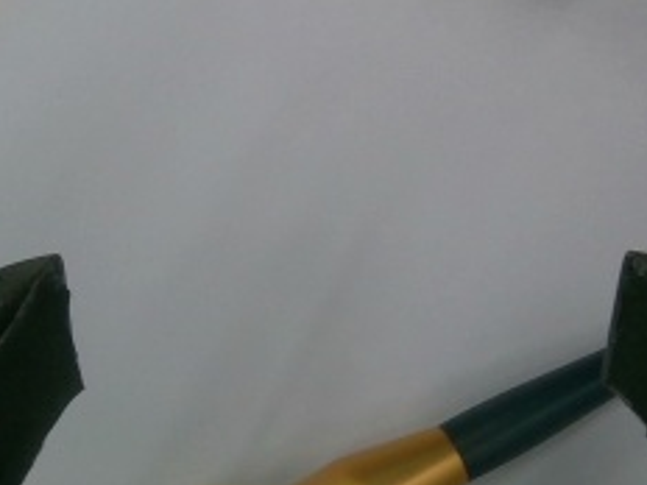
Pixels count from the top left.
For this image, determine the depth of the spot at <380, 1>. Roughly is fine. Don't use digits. Two hundred fifty-four millimetres
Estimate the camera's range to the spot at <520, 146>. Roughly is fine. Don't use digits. Two hundred twenty-four millimetres
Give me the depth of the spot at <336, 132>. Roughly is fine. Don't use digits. Two hundred twenty-nine millimetres
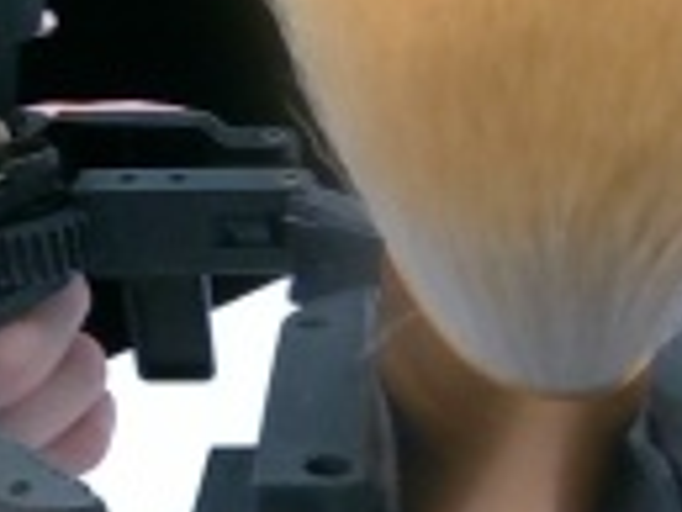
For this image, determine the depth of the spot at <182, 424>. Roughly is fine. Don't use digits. Four hundred thirty-five millimetres
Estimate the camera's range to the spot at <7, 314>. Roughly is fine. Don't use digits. Two hundred thirty-eight millimetres
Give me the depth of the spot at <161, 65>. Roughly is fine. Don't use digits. One thousand one hundred eighty-five millimetres
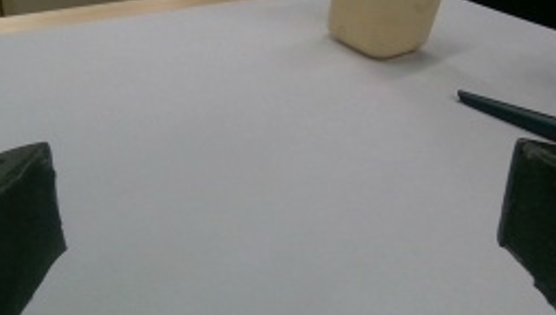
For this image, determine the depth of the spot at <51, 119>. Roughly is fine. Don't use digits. Three hundred millimetres
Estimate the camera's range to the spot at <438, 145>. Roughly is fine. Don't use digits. Three hundred forty-five millimetres
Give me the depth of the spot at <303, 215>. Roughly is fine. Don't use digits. Two hundred sixty-four millimetres
